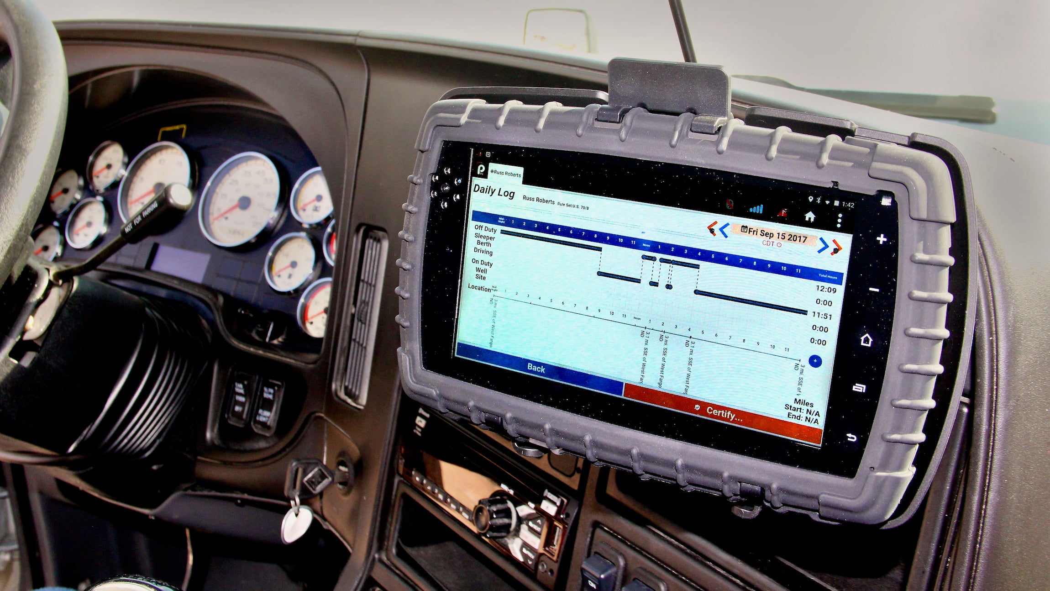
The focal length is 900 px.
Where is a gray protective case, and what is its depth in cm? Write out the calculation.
Position in the image: (740, 157)
Edges: (404, 208), (963, 367)
Span in the image = sqrt((963 - 404)**2 + (367 - 208)**2) = 581 px
Real span ~ 23.9 cm
Distance from the camera = focal length * real span / span in the image = 900 * 23.9 / 581 = 37.0 cm
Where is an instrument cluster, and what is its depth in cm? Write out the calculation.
Position in the image: (230, 206)
Edges: (60, 157), (335, 258)
Span in the image = sqrt((335 - 60)**2 + (258 - 157)**2) = 293 px
Real span ~ 26.9 cm
Distance from the camera = focal length * real span / span in the image = 900 * 26.9 / 293 = 82.6 cm
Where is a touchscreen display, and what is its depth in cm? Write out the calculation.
Position in the image: (655, 291)
Edges: (463, 250), (863, 345)
Span in the image = sqrt((863 - 463)**2 + (345 - 250)**2) = 411 px
Real span ~ 17.7 cm
Distance from the camera = focal length * real span / span in the image = 900 * 17.7 / 411 = 38.8 cm
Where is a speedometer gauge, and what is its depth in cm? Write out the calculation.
Position in the image: (240, 201)
Edges: (215, 244), (265, 156)
Span in the image = sqrt((265 - 215)**2 + (244 - 156)**2) = 101 px
Real span ~ 9.0 cm
Distance from the camera = focal length * real span / span in the image = 900 * 9.0 / 101 = 80.2 cm
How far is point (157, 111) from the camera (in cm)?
87.7
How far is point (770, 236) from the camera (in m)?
0.369
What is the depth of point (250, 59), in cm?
69.1
